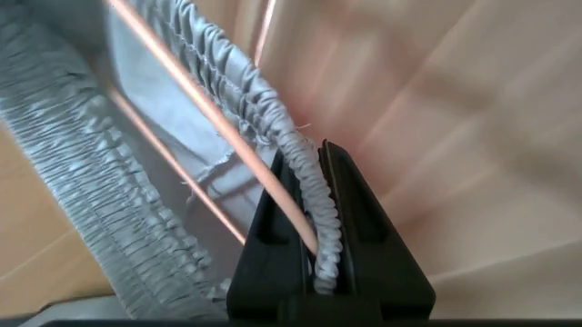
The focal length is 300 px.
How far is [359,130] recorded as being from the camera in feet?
1.925

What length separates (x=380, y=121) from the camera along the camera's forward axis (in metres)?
0.552

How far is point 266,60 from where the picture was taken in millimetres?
585
